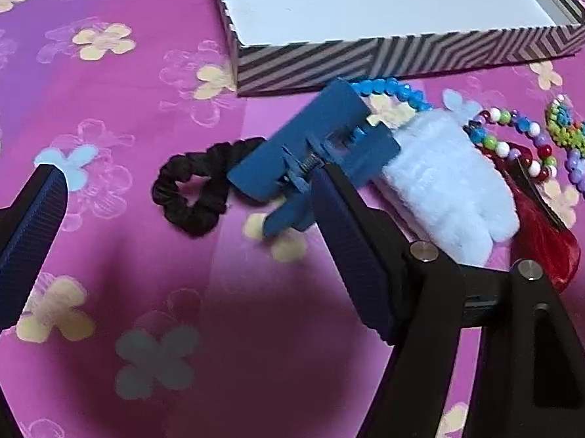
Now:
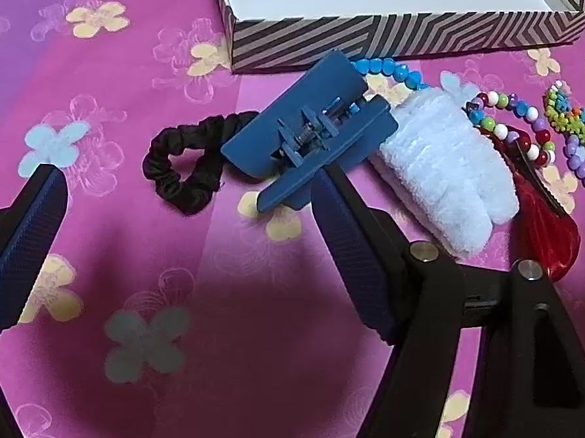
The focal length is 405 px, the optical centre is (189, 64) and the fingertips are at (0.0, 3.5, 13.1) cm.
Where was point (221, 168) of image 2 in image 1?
[227, 192]
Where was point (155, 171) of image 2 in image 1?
[163, 196]
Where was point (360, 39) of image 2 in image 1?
[364, 61]
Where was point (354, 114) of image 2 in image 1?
[358, 139]
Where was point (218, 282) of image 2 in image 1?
[225, 300]
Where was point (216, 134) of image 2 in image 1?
[223, 160]
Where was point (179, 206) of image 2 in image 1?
[187, 230]
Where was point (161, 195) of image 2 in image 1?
[168, 218]
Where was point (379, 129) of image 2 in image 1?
[382, 153]
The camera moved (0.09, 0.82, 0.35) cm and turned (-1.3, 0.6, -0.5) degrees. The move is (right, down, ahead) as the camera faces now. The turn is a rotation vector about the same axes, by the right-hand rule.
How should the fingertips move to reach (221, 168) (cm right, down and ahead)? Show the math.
Match in image 1: (227, 192)
Lens distortion: too large to triangulate
Depth by eye ≈ 17.7 cm
Right of the camera ≈ 1.4 cm
Down from the camera ≈ 4.7 cm
From the fingertips = (right, down, depth) - fingertips = (1.4, 4.7, 17.7) - (0.0, 3.5, 13.1) = (1.4, 1.2, 4.6) cm
Would closing now pinch that exact spot? no
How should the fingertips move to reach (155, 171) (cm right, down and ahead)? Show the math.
Match in image 1: (163, 196)
Lens distortion: too large to triangulate
Depth by eye ≈ 16.6 cm
Right of the camera = (x - centre x) * depth / focal length = (155 - 189) * 16.6 / 405 = -1.4 cm
Down from the camera = (y - centre y) * depth / focal length = (171 - 64) * 16.6 / 405 = 4.4 cm
From the fingertips = (right, down, depth) - fingertips = (-1.4, 4.4, 16.6) - (0.0, 3.5, 13.1) = (-1.4, 0.9, 3.5) cm
Would closing now pinch that exact spot? no
